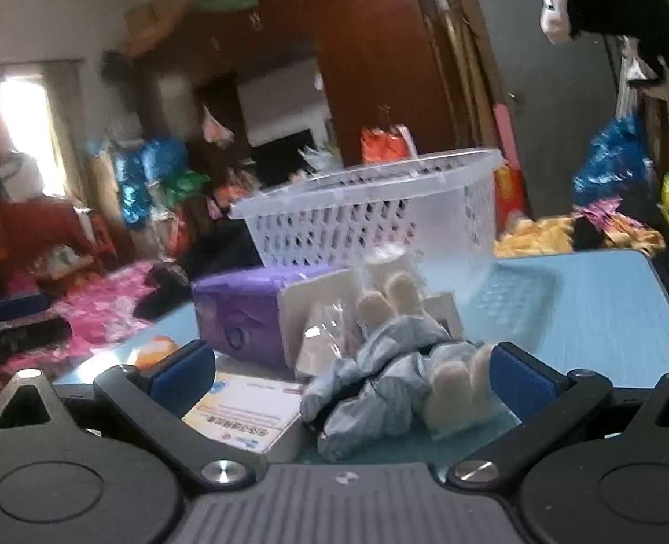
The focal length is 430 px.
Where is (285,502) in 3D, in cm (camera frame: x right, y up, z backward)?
(-0.7, -3.2, -5.3)

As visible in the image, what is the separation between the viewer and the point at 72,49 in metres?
3.242

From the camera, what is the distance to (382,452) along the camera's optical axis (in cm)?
23.5

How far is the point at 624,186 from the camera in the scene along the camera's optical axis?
51.68 inches

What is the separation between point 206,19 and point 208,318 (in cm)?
340.6

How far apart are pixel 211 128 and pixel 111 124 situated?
1.066 m

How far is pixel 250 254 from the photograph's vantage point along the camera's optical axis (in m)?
1.528

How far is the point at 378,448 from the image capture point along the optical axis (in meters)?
0.239

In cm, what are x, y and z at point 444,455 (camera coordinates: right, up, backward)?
(6.0, -10.3, -22.1)

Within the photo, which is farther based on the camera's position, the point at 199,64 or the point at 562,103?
the point at 199,64

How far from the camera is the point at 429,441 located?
0.772 feet

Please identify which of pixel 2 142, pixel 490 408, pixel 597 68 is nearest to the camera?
pixel 490 408

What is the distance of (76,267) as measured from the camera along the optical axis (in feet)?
9.030

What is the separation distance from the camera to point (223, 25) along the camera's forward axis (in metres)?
2.888

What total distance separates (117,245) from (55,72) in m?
1.807

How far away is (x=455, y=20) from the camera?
2545 mm

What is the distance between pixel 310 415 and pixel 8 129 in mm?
3973

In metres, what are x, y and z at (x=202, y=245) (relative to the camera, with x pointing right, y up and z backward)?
(-0.559, 0.107, -1.778)

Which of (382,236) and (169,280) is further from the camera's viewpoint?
(169,280)

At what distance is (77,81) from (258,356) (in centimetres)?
432.4

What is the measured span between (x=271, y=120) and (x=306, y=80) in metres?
0.489

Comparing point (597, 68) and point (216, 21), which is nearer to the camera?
point (597, 68)

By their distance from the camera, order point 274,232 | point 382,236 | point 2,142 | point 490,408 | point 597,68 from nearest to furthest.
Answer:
1. point 490,408
2. point 382,236
3. point 274,232
4. point 597,68
5. point 2,142
